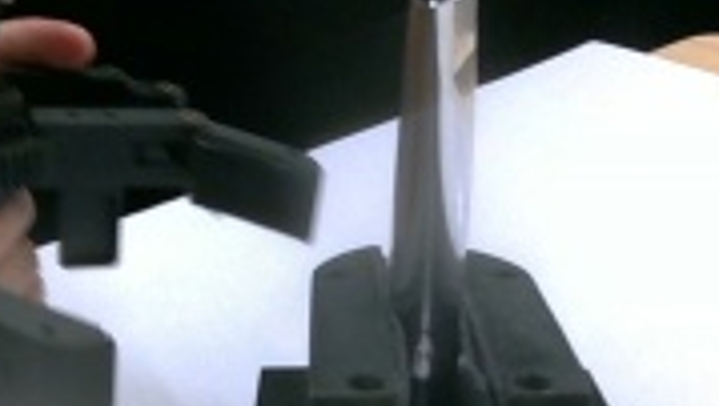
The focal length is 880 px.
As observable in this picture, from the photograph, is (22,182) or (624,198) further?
(624,198)

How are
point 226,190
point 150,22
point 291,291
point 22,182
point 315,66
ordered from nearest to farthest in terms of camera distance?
point 22,182, point 226,190, point 291,291, point 150,22, point 315,66

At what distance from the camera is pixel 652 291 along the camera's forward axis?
0.355 m

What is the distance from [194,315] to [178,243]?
2.80 inches

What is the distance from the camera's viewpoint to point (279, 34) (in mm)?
833

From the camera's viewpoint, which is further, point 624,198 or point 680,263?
point 624,198

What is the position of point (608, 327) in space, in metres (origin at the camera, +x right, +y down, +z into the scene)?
(0.097, 0.049, 0.340)

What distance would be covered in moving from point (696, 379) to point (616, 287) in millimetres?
63

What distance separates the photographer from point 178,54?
78.9 cm

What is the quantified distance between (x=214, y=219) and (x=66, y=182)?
23.6 centimetres

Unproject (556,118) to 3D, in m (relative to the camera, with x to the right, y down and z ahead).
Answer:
(0.113, -0.048, 0.510)

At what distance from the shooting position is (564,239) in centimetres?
40.0

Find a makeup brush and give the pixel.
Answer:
[435,106]

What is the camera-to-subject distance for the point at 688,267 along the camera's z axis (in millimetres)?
364

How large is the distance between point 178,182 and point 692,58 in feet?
1.495

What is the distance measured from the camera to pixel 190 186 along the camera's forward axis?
0.836ft

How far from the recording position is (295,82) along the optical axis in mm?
858

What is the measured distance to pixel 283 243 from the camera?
440mm
